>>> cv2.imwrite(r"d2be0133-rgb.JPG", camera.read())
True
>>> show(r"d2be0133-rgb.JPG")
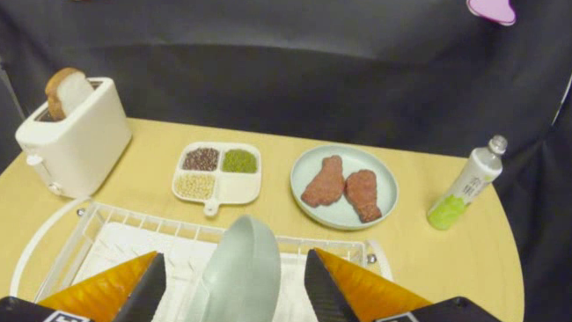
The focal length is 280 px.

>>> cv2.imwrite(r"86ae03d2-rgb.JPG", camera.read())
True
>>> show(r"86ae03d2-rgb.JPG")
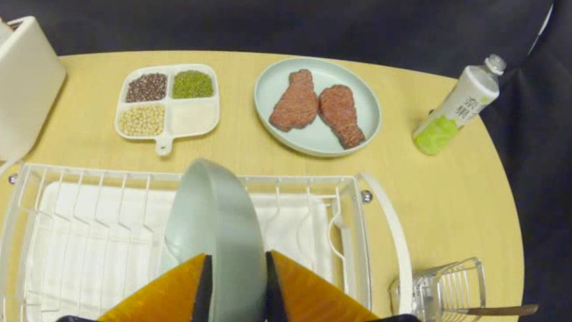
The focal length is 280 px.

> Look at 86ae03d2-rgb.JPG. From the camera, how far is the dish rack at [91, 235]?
0.274m.
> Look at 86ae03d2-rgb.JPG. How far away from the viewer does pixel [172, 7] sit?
0.469m.
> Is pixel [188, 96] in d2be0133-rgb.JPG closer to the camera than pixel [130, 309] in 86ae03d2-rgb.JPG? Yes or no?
No.
